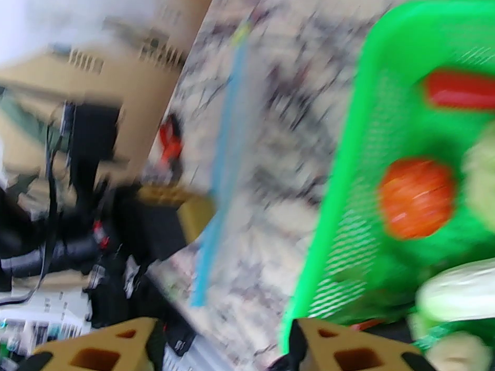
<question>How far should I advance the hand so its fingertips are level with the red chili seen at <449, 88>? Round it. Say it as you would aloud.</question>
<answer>twenty-one centimetres</answer>
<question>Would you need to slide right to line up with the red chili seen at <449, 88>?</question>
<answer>yes</answer>
